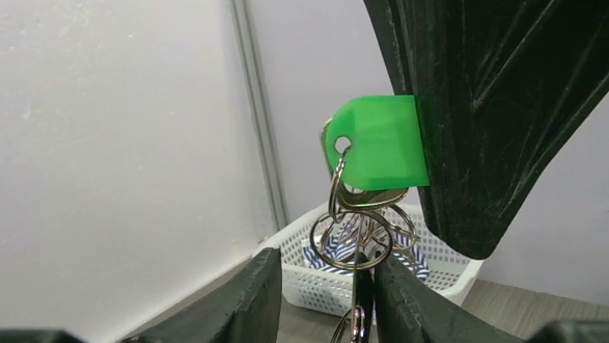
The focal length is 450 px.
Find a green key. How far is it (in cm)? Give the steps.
Pixel: (375, 121)
Edges: (323, 148), (420, 138)
Apparent span = sqrt((420 - 323)^2 + (148 - 138)^2) = 98 px
Physical span ≈ 2.3 cm
Depth = focal length * physical span / apparent span = 450 * 2.3 / 98 = 10.6 cm
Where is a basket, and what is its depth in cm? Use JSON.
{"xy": [316, 289], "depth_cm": 68.4}
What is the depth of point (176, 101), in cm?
81.7
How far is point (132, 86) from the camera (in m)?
0.749
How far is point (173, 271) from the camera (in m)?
0.857
